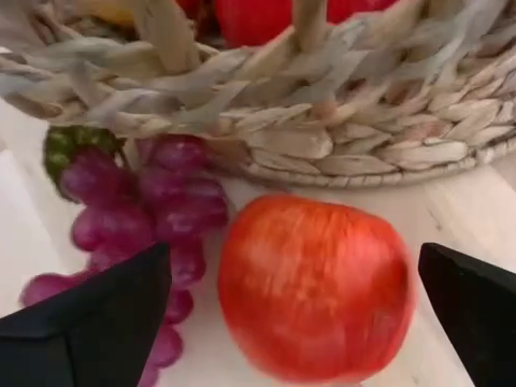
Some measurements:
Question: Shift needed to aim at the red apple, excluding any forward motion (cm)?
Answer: Lining up the fingers on the red apple means moving them 0.3 centimeters to the right and 0.6 centimeters down.

